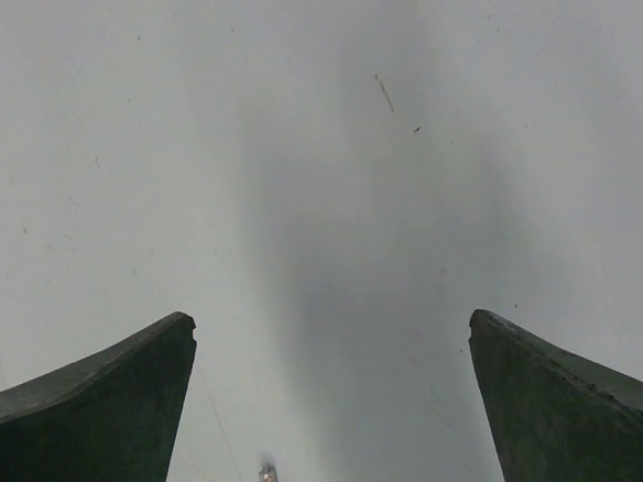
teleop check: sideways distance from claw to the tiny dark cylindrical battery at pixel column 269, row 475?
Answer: Left 3.9 centimeters.
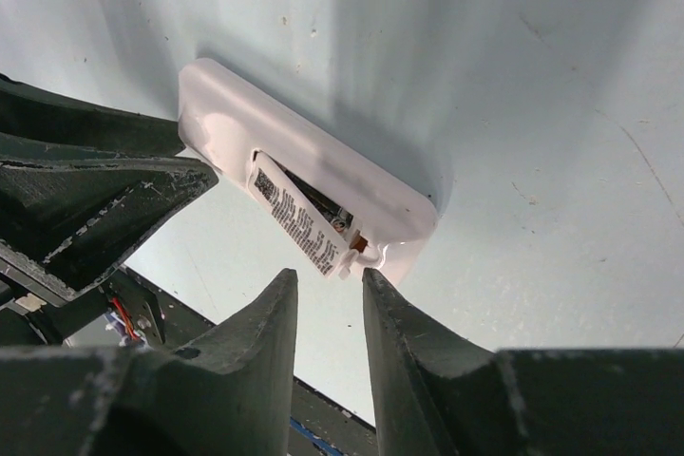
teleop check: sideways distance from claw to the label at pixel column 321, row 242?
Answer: Left 0.4 centimeters.
